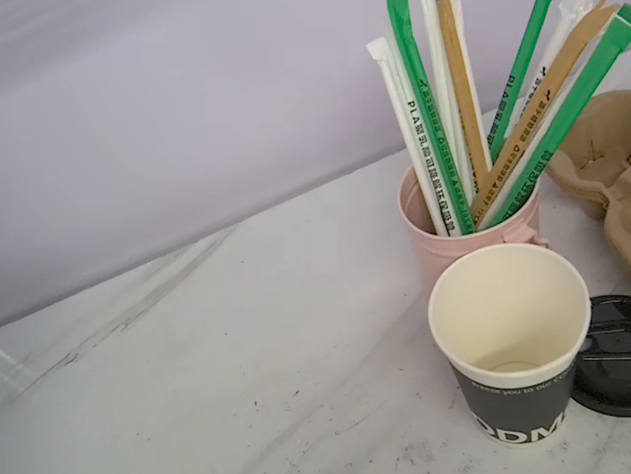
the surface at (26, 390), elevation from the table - 0.0 cm.
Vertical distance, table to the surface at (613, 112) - 4.4 cm.
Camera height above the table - 37.2 cm.
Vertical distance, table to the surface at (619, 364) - 1.7 cm.
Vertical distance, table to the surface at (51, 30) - 22.0 cm.
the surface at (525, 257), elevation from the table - 10.6 cm.
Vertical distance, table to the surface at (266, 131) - 6.2 cm.
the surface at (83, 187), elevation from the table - 8.5 cm.
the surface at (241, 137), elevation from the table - 6.7 cm.
